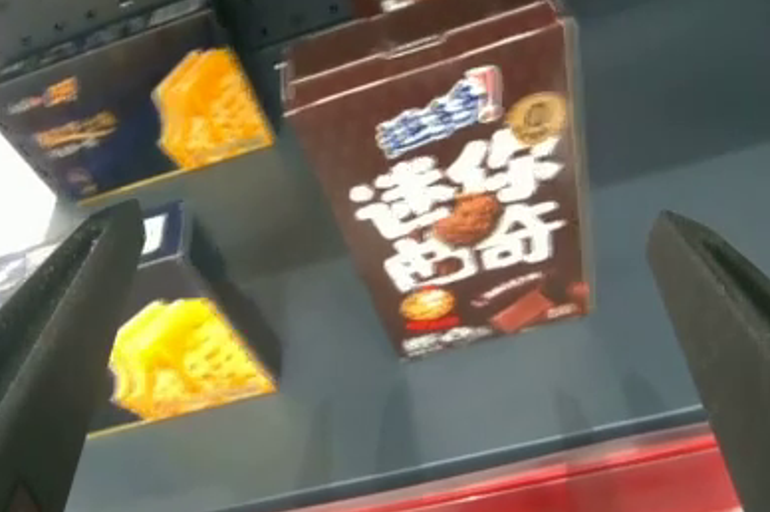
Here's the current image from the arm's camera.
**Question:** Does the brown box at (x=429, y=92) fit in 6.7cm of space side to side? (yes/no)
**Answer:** No

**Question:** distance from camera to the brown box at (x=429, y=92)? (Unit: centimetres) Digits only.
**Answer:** 20.4

